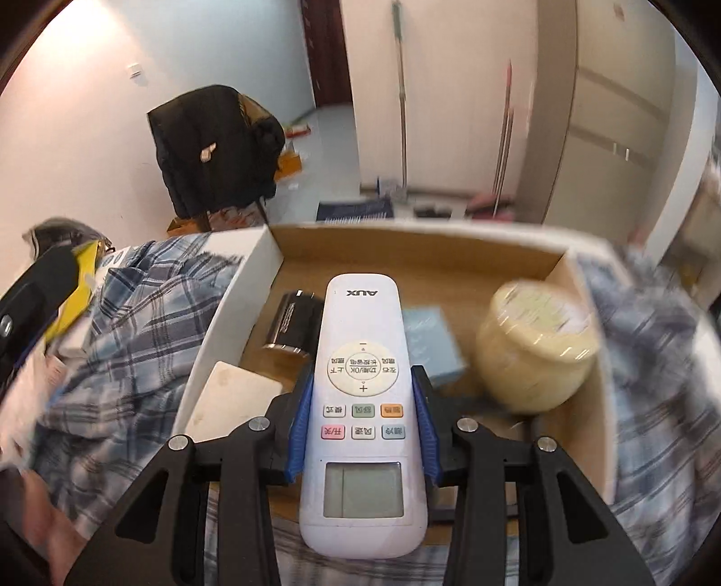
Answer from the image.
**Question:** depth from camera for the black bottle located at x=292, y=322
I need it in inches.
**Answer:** 6.4 in

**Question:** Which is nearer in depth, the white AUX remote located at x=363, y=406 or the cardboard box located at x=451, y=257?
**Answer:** the white AUX remote

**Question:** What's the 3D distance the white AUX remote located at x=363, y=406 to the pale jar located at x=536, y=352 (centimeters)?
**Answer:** 8.3 cm

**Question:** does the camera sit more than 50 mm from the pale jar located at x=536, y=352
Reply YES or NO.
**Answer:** YES

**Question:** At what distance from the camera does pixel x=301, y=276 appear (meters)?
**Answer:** 0.219 m

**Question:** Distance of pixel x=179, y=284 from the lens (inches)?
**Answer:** 8.1 in

